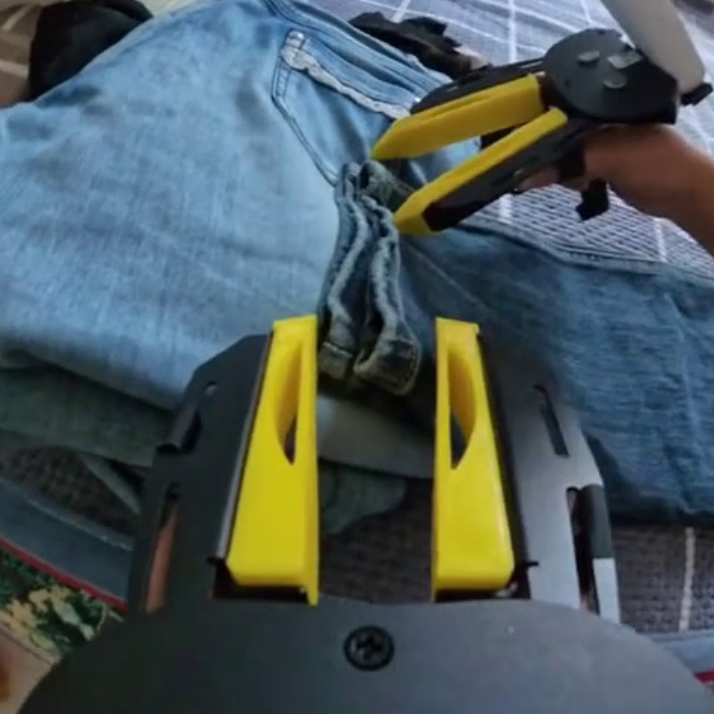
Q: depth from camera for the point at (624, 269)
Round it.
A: 0.37 meters
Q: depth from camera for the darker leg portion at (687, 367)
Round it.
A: 0.33 meters
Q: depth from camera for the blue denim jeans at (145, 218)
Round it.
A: 0.16 meters
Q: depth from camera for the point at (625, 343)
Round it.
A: 0.33 meters
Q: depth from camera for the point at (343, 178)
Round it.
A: 0.28 meters
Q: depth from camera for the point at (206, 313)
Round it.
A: 0.16 meters
